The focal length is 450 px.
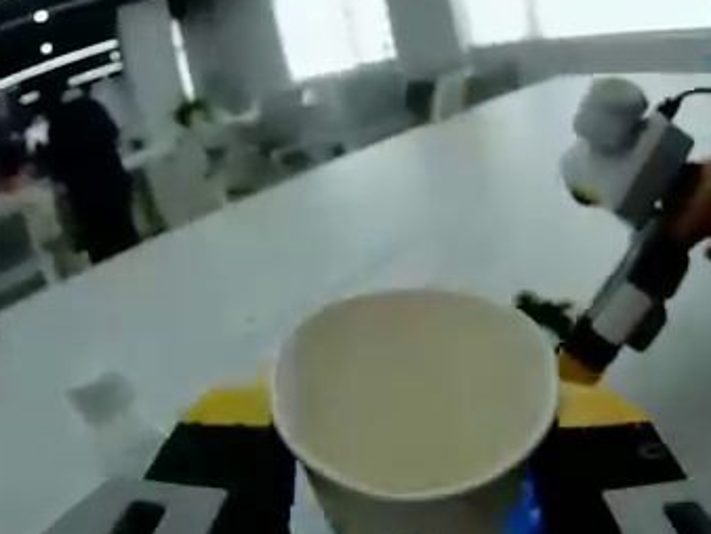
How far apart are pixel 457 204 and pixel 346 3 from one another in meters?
3.410

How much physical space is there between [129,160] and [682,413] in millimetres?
3336

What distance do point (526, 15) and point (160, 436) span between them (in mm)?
2880

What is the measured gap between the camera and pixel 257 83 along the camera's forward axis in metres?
5.044

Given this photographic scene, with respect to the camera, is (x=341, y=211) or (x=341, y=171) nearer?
(x=341, y=211)

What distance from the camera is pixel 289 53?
4.352 metres

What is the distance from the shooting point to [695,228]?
0.188 m

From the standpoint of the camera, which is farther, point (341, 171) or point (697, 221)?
point (341, 171)

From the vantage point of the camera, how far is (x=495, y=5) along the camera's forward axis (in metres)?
2.416

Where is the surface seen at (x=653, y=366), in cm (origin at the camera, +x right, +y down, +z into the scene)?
(23.7, 9.2, 30.2)

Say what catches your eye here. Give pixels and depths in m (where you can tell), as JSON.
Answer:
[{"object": "white table", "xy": [352, 230], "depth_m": 0.740}, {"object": "white paper cup", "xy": [415, 421]}]

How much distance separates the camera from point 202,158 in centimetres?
313.2

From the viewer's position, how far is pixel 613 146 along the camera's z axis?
21.0cm

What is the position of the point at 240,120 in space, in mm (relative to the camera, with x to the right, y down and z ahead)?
(-903, -1091, 3234)

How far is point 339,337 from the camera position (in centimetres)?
11.4

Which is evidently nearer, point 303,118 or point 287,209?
point 287,209

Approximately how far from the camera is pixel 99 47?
4805 millimetres

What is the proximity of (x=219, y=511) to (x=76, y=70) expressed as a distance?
6455 mm
